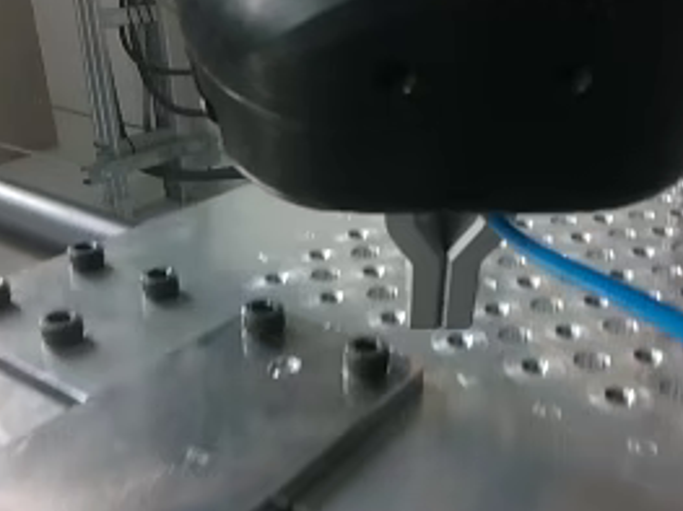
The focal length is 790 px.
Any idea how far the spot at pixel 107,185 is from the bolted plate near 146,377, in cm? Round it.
190
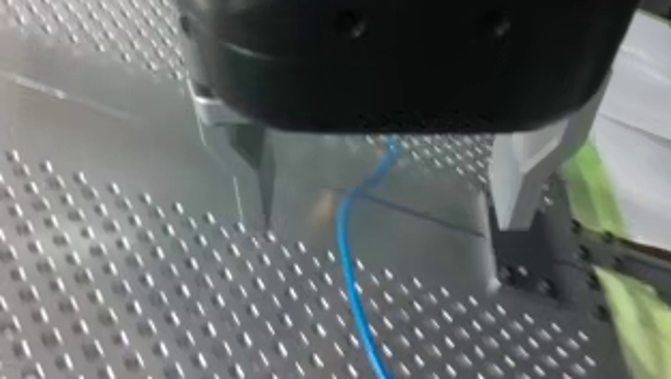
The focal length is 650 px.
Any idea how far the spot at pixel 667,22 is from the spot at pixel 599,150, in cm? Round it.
57
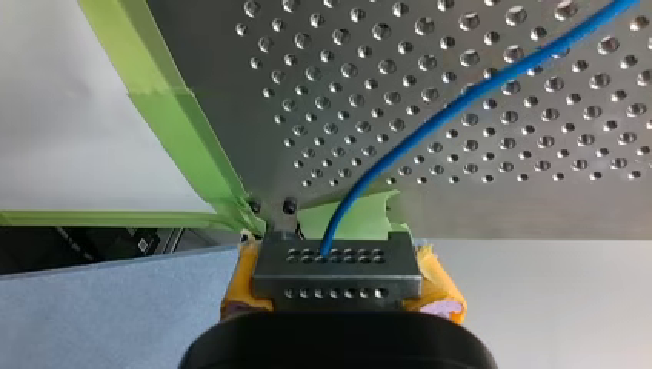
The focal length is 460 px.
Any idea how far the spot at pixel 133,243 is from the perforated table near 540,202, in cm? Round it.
82
